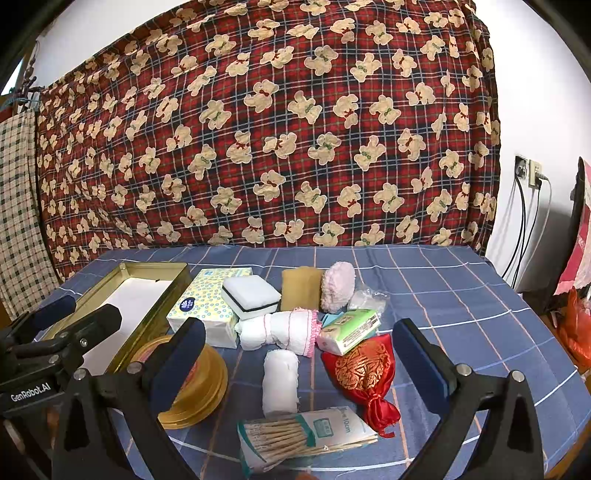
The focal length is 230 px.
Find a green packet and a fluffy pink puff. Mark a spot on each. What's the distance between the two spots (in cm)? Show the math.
Green packet: pixel (345, 332), depth ≈ 23.4 cm
Fluffy pink puff: pixel (339, 277), depth ≈ 29.7 cm
Offset across the image ≈ 5.5 cm
Depth offset = 29.7 − 23.4 = 6.3 cm
Total distance = √(offset across the image² + depth offset²) = √(5.5² + 6.3²) = 8.4 cm
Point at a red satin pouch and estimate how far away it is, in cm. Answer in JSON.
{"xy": [364, 372], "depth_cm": 19.7}
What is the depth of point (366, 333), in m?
0.241
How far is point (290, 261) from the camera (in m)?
0.483
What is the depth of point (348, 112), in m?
0.403
